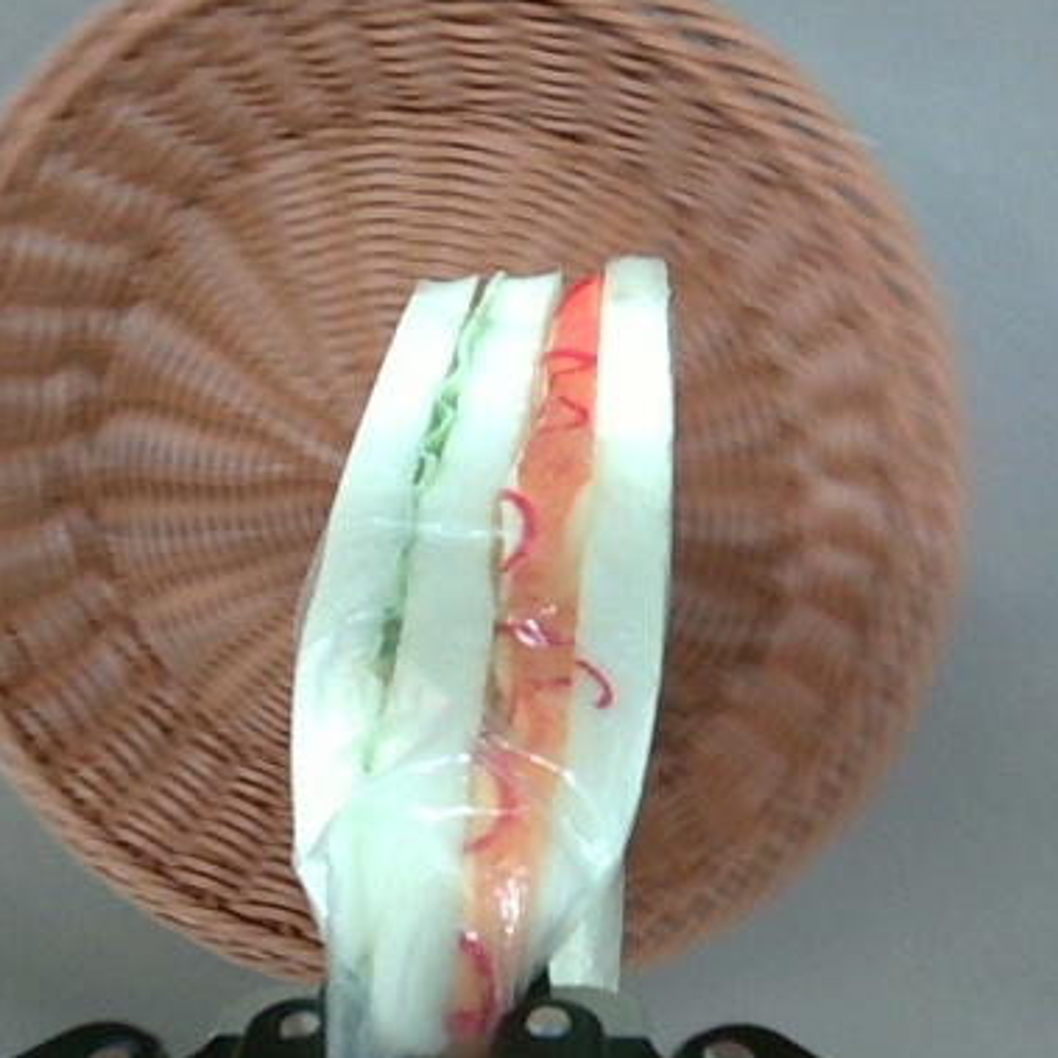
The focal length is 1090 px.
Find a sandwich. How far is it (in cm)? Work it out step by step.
Position in the image: (487, 635)
Edges: (293, 735), (646, 762)
Size in the image = √((646 - 293)² + (762 - 735)²) = 354 px
Real size ≈ 4.7 cm
Depth = focal length × real size / size in the image = 1090 × 4.7 / 354 = 14.5 cm
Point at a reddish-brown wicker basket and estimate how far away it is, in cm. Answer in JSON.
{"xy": [113, 464], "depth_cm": 34.5}
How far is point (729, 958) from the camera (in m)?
0.366
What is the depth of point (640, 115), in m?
0.282
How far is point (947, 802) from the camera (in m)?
0.346
